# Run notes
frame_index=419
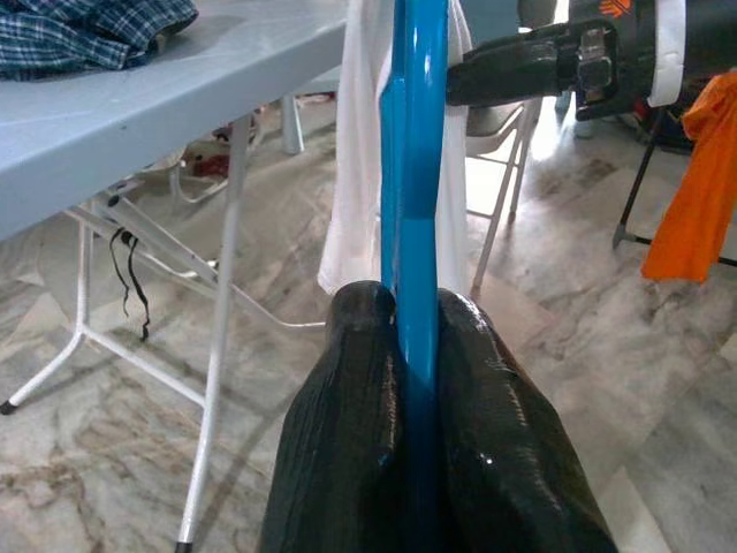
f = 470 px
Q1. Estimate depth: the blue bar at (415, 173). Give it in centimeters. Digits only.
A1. 7.6

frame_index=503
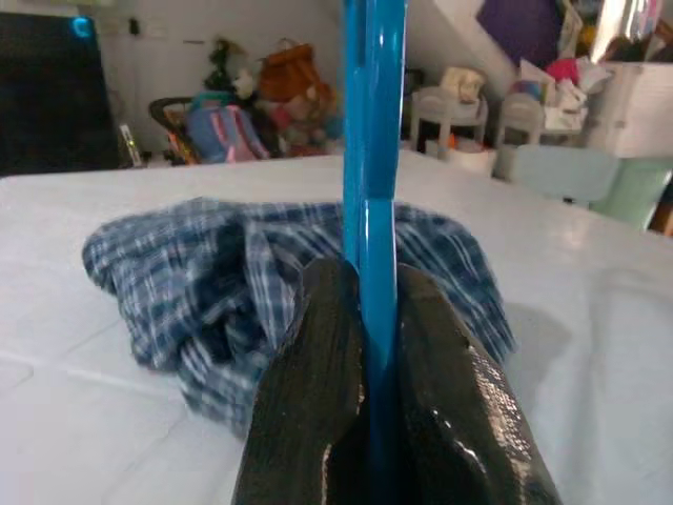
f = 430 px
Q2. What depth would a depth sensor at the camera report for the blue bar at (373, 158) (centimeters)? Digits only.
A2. 8.0

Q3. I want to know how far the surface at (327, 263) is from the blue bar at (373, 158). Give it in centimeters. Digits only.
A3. 2.3

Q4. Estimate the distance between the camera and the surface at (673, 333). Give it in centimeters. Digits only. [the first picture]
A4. 115.6

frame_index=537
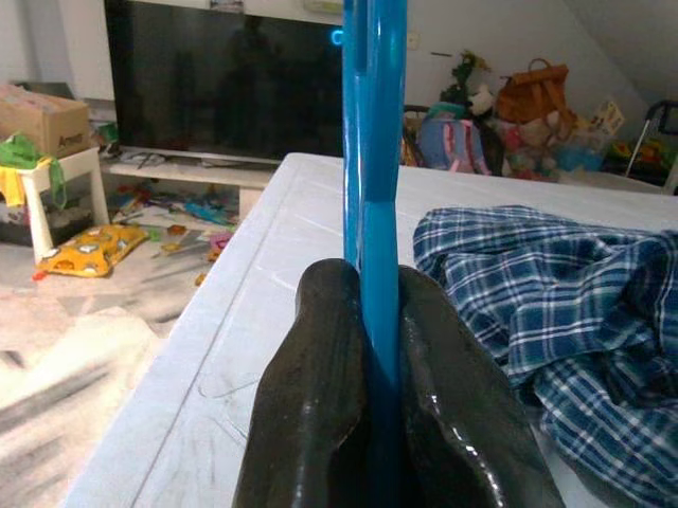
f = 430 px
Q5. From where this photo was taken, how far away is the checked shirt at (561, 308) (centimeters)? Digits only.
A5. 20.3

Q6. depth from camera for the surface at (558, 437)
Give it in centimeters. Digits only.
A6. 19.3

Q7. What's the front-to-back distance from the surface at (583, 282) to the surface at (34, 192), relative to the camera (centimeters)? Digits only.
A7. 139.7

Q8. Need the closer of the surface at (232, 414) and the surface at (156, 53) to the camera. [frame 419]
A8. surface at (156, 53)

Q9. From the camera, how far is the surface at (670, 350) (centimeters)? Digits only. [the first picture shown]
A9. 111.3

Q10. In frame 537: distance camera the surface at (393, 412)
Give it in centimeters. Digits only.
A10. 6.8

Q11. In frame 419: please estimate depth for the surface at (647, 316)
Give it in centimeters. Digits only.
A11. 120.3

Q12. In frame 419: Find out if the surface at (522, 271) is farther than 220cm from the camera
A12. no

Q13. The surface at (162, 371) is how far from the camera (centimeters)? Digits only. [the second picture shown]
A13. 30.3

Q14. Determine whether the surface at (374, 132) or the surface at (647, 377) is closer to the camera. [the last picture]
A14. surface at (374, 132)

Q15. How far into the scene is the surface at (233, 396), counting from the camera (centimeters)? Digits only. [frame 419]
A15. 102.3

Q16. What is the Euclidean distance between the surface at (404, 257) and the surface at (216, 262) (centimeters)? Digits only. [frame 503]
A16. 12.4

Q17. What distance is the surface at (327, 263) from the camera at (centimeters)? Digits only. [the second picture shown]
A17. 8.8

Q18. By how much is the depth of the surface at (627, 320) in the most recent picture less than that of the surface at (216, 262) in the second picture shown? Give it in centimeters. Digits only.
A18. 5.8

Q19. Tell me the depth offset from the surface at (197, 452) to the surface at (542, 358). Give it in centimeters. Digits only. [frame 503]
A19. 8.4

